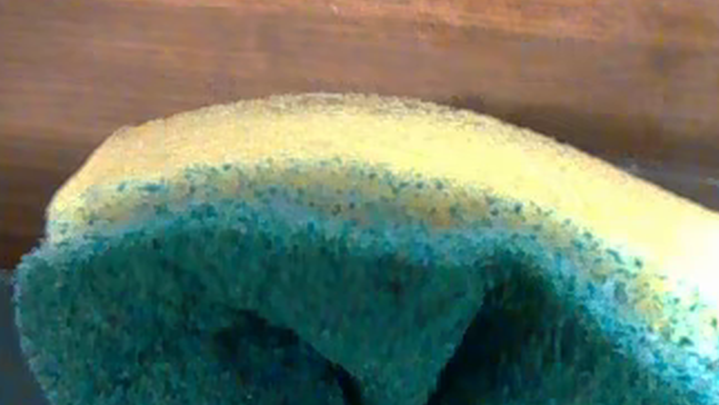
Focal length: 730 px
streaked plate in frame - No
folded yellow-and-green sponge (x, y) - (379, 310)
